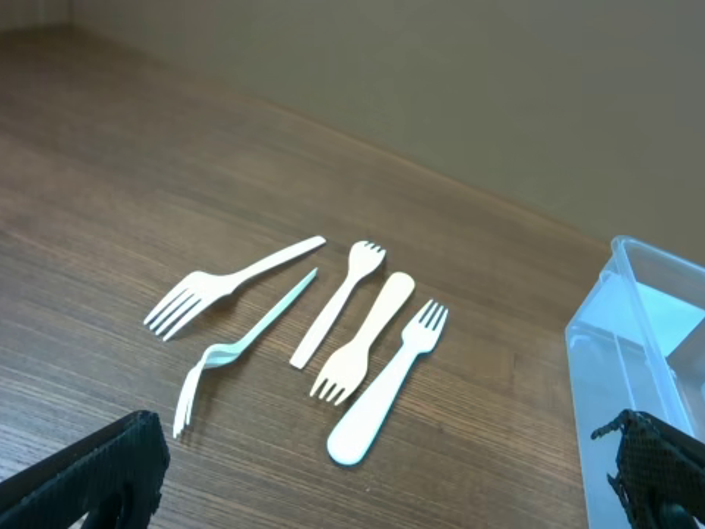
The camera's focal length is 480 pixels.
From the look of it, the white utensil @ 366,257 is 0.410 meters from the camera.
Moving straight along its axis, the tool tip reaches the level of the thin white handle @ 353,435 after 0.134 meters.
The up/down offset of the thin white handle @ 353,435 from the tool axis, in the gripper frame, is 0.138 meters down.
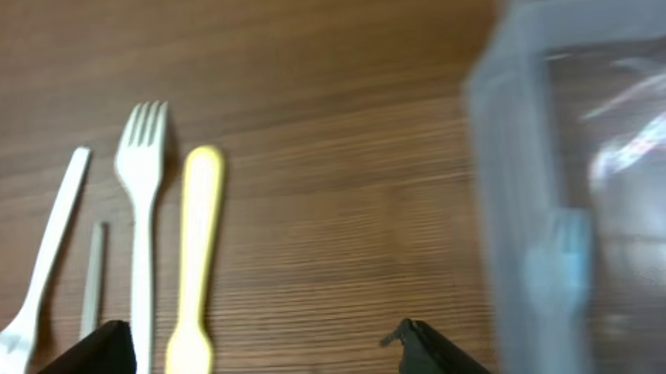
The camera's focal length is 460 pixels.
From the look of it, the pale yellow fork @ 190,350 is 0.264 meters from the camera.
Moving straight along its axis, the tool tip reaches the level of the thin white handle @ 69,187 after 0.188 meters.
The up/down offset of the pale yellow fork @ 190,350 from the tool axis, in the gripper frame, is 0.133 meters down.
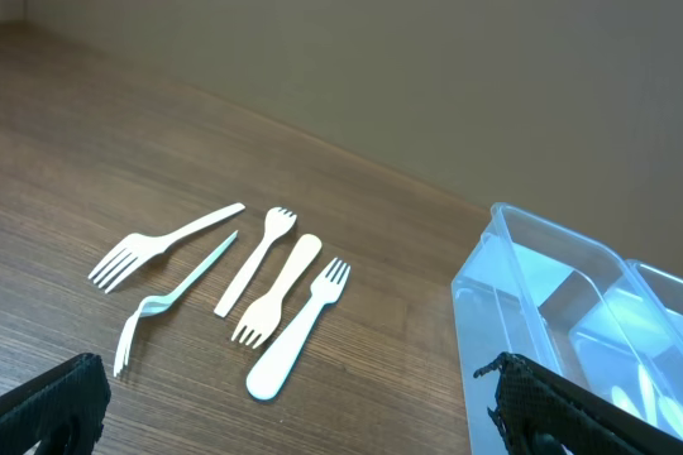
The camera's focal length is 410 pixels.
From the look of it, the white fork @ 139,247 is 0.314 meters from the camera.
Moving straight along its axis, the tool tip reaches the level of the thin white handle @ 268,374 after 0.134 meters.
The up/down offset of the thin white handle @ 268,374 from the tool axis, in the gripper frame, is 0.138 meters down.
